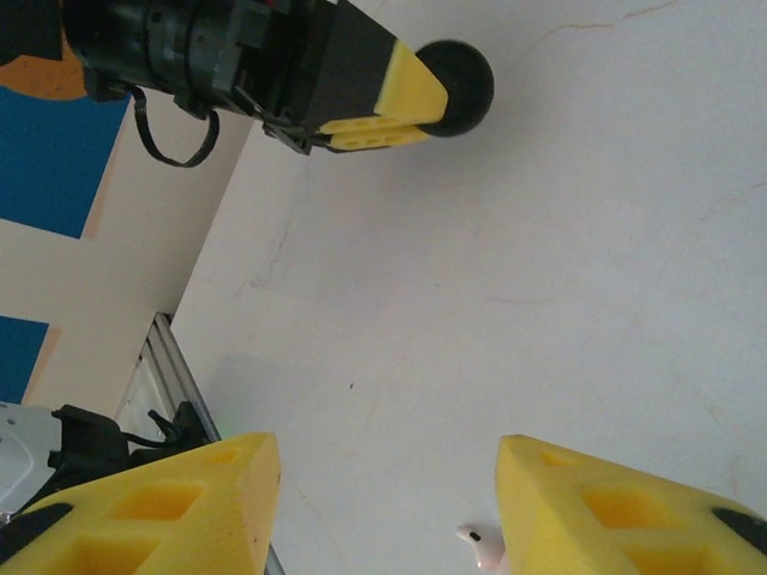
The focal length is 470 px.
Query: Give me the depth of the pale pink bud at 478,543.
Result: 235 mm
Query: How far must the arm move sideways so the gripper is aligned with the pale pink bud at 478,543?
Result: right 47 mm
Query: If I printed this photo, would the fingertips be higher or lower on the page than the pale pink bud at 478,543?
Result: higher
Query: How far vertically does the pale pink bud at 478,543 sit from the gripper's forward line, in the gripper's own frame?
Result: down 149 mm
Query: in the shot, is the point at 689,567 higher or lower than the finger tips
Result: lower
